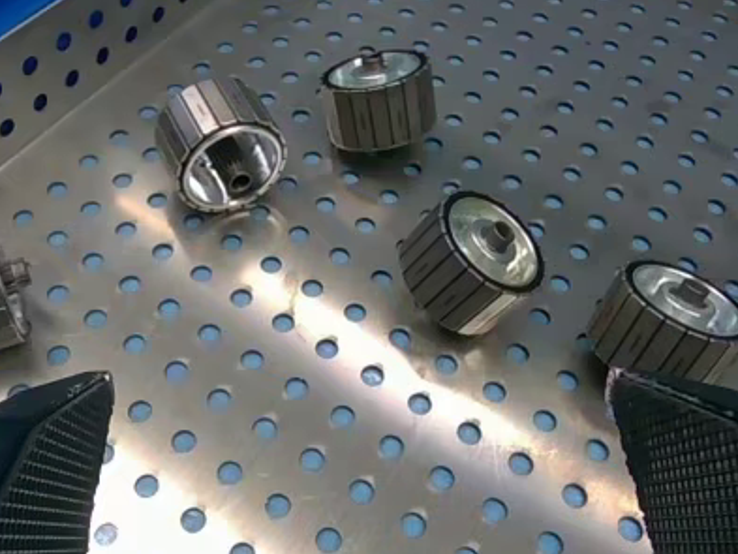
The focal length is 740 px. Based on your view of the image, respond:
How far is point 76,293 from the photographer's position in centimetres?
21.7

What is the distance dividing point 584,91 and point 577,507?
6.79 inches

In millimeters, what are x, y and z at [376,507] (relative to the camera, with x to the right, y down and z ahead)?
(2, 60, 192)

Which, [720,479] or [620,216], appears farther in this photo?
[620,216]

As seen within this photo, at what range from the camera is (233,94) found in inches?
9.23

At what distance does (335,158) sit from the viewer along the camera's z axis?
26.7 centimetres

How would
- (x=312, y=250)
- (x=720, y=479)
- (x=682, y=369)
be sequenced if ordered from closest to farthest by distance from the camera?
(x=720, y=479), (x=682, y=369), (x=312, y=250)

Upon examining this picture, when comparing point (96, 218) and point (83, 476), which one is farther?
point (96, 218)

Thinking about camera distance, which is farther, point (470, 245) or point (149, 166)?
point (149, 166)

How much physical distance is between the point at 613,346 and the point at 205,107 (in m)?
0.137

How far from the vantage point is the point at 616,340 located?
0.211 meters

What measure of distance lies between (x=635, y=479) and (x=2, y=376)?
0.167 meters

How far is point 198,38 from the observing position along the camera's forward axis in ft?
0.965

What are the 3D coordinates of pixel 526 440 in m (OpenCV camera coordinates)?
(0.043, 0.045, 0.211)

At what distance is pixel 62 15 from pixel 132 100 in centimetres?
4.1

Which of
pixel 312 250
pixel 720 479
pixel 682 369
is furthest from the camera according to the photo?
pixel 312 250

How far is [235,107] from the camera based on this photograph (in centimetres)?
22.8

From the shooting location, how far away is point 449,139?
28.0cm

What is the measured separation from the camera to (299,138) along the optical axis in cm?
27.0

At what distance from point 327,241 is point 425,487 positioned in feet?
0.282

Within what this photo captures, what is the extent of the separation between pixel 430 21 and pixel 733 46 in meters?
0.128

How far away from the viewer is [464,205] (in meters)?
0.221

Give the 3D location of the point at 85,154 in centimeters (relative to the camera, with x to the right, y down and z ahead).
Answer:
(-9.8, -4.3, 25.0)
